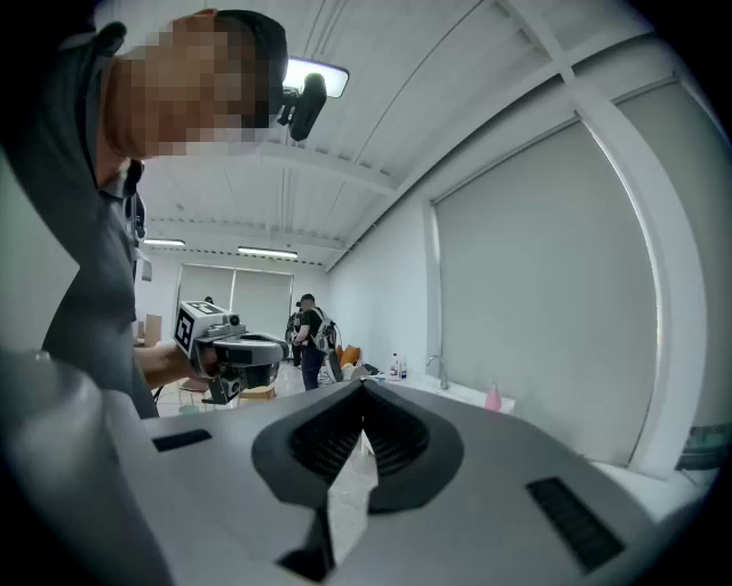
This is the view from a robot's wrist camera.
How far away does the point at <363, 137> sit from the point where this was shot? 125 centimetres
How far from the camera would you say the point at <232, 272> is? 360 centimetres
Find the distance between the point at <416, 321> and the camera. 154 centimetres
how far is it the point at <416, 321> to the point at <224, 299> 436 centimetres
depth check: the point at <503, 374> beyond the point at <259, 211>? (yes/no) no
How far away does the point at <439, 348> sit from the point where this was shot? 145 centimetres
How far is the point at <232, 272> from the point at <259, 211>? 233 centimetres
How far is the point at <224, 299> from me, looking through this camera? 347 centimetres
